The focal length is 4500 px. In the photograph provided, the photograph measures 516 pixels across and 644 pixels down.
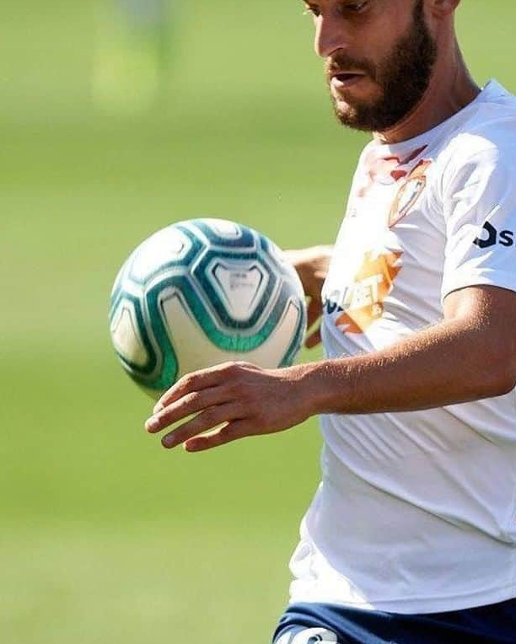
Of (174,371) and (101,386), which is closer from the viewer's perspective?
(174,371)

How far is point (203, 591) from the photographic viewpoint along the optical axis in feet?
53.2

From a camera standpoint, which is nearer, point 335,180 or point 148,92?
point 335,180

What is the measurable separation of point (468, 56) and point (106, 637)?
27.7 m

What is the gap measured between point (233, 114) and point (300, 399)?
1176 inches

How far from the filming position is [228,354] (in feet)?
29.7

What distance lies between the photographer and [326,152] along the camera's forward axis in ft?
112

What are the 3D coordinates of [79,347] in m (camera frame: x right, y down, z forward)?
(-0.93, 0.13, 23.40)

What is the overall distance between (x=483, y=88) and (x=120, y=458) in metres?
10.8

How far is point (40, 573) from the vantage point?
16514 mm

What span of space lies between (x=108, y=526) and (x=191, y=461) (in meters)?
2.40

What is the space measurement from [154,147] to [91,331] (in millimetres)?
10652

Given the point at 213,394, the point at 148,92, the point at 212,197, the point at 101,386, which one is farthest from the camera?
the point at 148,92

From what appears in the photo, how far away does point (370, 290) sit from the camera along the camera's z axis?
905cm

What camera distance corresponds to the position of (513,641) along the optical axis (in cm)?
872

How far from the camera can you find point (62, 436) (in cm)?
2050

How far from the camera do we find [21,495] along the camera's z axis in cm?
1867

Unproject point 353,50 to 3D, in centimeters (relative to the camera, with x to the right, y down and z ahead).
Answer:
(19, -54, 889)

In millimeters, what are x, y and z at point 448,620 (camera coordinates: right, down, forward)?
(373, 584, 8789)

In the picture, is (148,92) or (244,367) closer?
(244,367)

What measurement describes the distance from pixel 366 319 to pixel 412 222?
10.3 inches

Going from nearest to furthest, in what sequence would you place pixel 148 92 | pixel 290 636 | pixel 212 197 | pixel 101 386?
pixel 290 636 < pixel 101 386 < pixel 212 197 < pixel 148 92

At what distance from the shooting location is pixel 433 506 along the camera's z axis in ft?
29.2
